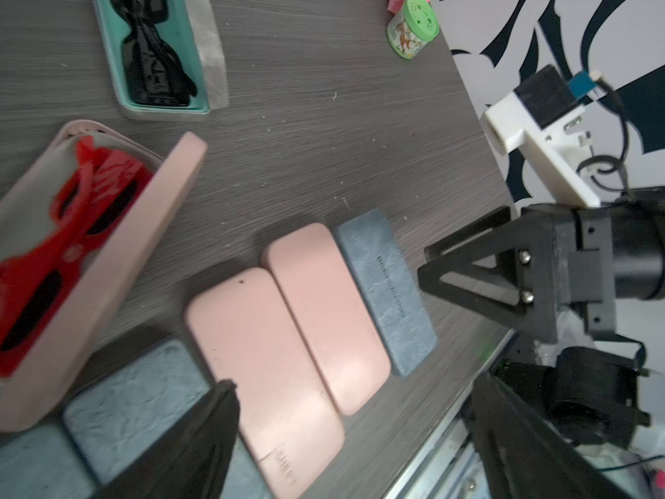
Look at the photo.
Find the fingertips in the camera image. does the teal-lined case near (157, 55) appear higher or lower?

higher

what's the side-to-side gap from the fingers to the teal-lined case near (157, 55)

left: 17.1 cm

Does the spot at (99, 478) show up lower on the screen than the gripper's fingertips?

yes

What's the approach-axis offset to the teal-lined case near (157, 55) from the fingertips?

23.0 cm

